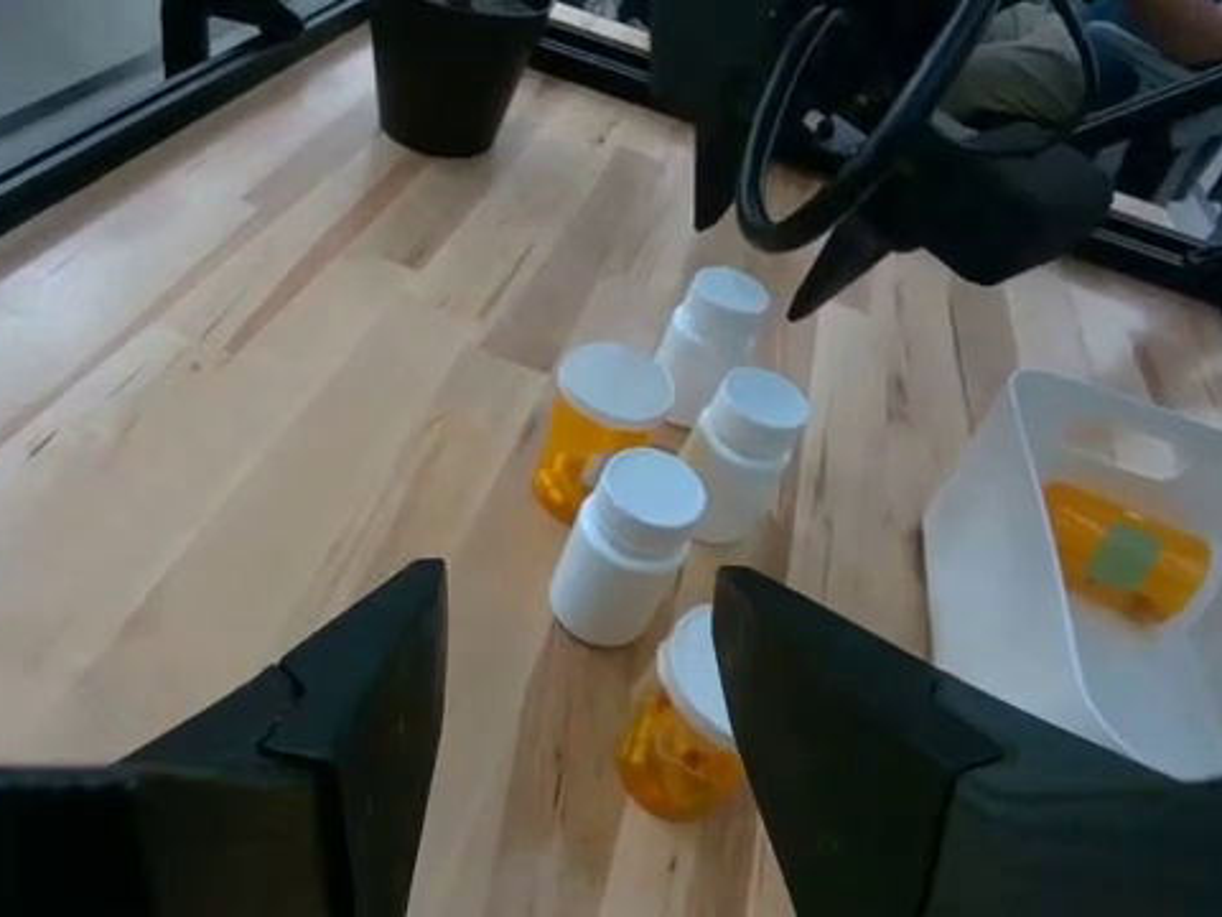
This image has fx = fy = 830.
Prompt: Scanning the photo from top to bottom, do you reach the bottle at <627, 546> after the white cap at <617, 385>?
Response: Yes.

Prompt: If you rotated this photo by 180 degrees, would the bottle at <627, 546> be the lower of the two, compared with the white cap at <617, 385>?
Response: No.

